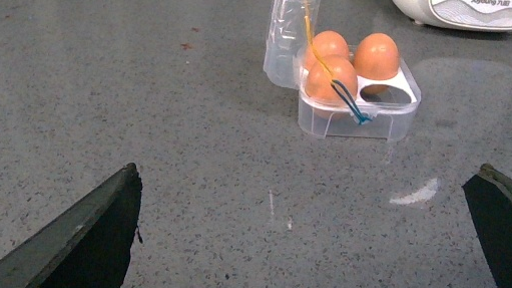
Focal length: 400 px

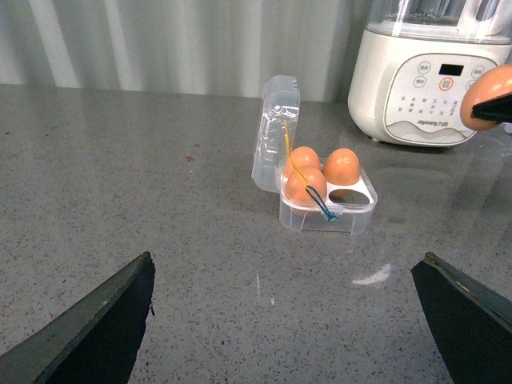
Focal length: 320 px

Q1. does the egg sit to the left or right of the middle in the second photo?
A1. right

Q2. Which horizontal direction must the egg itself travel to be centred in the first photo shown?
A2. left

